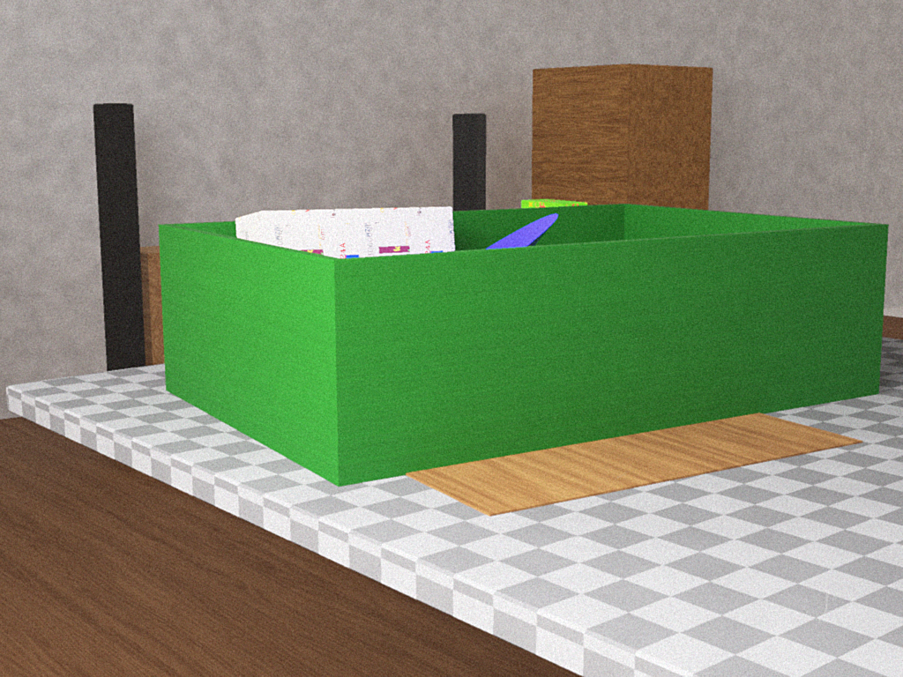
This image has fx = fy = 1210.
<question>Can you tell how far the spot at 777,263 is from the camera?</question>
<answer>111.4 centimetres</answer>
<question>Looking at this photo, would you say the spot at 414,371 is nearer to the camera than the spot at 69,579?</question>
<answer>yes</answer>
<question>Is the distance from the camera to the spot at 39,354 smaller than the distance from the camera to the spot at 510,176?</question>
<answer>yes</answer>
